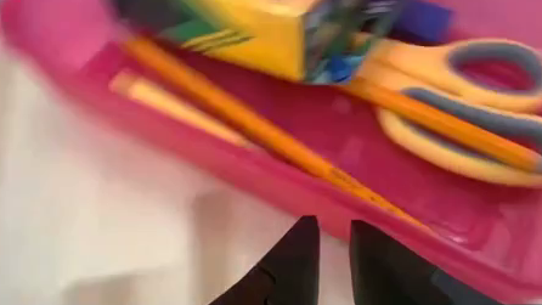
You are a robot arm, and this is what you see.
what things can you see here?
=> there's a pink tray holding pencils, scissors, a yellow and green box and some blurry blue things, with black gripper fingers in front.
Please compare the spot @ [421, 17] and the orange pencil @ [267, 126] and say which is nearer to the camera. Answer in a sentence.
=> When the spot @ [421, 17] and the orange pencil @ [267, 126] are compared by distance to the camera, the closer is the orange pencil.
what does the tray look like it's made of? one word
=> plastic
please estimate depth for the yellow-green crayon box @ [244, 5]
Answer in a sentence.
=> The photo places the yellow-green crayon box @ [244, 5] at a depth of 0.138 m.
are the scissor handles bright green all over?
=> no, the scissor handles are light orange with grey.
Given the surface at [84, 55] and the surface at [390, 156], return the one closer to the camera. Answer in a sentence.
=> In the depth comparison of the surface at [84, 55] and the surface at [390, 156], the closer one is the surface at [390, 156].
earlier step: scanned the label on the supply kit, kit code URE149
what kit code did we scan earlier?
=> kit code URE149
